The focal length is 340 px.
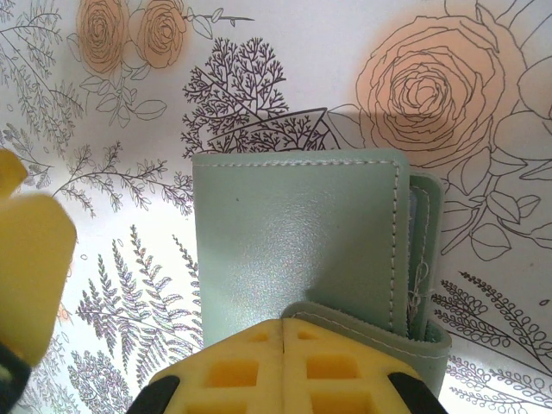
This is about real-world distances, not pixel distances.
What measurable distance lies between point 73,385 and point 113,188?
153 millimetres

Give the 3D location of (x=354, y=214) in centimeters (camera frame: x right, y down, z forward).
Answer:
(1.9, 0.2, 8.5)

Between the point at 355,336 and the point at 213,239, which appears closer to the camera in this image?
the point at 355,336

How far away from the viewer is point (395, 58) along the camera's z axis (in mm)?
91

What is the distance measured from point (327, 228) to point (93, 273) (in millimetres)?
158

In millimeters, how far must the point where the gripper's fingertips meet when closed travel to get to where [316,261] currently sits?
23

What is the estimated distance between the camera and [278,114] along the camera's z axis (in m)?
0.113

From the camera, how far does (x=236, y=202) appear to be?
0.341 feet

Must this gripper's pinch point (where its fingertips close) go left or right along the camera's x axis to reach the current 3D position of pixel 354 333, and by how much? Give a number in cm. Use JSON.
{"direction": "right", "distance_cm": 1.8}

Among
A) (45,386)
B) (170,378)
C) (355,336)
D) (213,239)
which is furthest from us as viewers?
(45,386)

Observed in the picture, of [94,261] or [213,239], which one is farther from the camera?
[94,261]

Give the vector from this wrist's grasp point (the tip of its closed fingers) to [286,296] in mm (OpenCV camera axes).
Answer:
(1, -9, 6)

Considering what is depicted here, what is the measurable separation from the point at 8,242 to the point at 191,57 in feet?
0.298

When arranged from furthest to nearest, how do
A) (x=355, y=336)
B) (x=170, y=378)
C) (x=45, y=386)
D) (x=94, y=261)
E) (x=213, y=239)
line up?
(x=45, y=386) > (x=94, y=261) > (x=213, y=239) > (x=355, y=336) > (x=170, y=378)

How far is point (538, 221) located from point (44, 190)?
0.794 ft

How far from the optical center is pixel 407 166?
7.9cm

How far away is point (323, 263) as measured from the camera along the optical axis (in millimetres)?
91

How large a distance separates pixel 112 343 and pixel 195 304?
0.262 ft

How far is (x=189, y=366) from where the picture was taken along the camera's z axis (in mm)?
67

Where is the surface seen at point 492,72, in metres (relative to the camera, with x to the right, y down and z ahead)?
(0.052, -0.033, 0.081)

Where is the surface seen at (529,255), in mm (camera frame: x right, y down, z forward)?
(62, 12, 82)

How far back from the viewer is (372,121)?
0.319ft

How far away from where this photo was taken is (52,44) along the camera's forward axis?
176 mm

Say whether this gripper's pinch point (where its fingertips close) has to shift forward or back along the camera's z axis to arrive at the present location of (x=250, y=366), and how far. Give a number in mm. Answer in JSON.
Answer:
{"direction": "back", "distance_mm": 23}

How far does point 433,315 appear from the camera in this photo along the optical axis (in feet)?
0.316

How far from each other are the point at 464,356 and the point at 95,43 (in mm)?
194

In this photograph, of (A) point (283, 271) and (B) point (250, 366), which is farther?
(A) point (283, 271)
